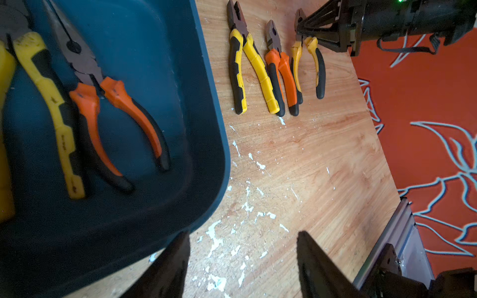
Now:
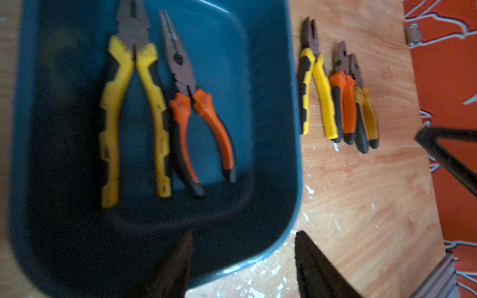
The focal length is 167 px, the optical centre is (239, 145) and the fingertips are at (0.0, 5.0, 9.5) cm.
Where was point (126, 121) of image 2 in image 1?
[15, 123]
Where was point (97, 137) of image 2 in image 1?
out of view
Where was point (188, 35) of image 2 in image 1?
[90, 24]
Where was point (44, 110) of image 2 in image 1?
out of view
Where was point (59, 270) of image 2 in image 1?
out of view
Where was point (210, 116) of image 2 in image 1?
[124, 103]
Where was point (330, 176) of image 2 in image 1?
[280, 149]
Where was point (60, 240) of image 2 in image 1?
out of view
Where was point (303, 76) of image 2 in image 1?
[234, 56]
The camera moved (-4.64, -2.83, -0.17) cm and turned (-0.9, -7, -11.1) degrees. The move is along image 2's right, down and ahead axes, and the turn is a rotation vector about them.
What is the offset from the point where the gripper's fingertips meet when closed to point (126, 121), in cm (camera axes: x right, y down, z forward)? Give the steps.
Same point in image 1: (15, 123)
Lens distortion: small
With the camera's turn undone = (15, 123) rotated by (0.9, 7, 11.1) degrees = (71, 88)
Disparity in x = 71 - 126 = -55 px
Pixels from centre = 71 - 239 = -168 px
Depth = (focal length · move right - pixels from centre · move ahead) / disparity = (167 · (-4.64) - (-168) · (-0.17)) / (-55) = (-774.88 - 28.56) / (-55) = -803.44 / (-55) = 14.6 cm
Right of the camera ≈ -10.0 cm
Down from the camera ≈ -1.9 cm
Offset = (right, down, depth) - fingertips = (-10.0, -1.9, 14.6) - (0.0, 5.0, 9.5) = (-10.0, -6.9, 5.1) cm
Between the fingers? no
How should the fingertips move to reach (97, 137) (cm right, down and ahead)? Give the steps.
Same point in image 1: out of view, so can't triangulate
Depth ≈ 12.5 cm
Right of the camera = (x - centre x) · depth / focal length = (97 - 239) · 12.5 / 167 = -10.6 cm
Down from the camera = (y - centre y) · depth / focal length = (137 - 145) · 12.5 / 167 = -0.6 cm
Offset = (right, down, depth) - fingertips = (-10.6, -0.6, 12.5) - (0.0, 5.0, 9.5) = (-10.6, -5.6, 3.0) cm
Between the fingers? no
